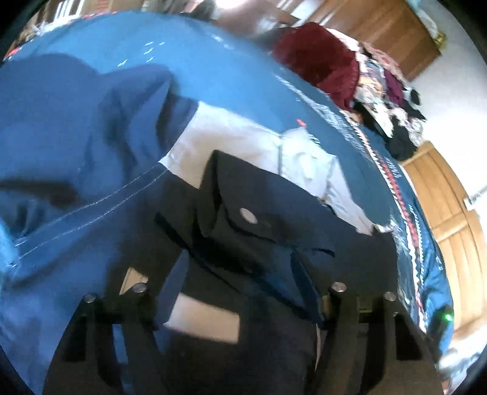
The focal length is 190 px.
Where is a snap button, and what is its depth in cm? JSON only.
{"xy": [248, 215], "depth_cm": 16.3}
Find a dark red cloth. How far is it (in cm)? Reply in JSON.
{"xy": [320, 60], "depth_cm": 89.6}
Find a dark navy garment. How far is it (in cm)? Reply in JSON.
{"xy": [267, 212], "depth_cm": 17.9}
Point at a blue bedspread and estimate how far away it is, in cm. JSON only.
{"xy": [231, 76], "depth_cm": 30.6}
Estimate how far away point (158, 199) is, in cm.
13.1
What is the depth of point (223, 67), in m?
0.314
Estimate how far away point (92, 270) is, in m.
0.081
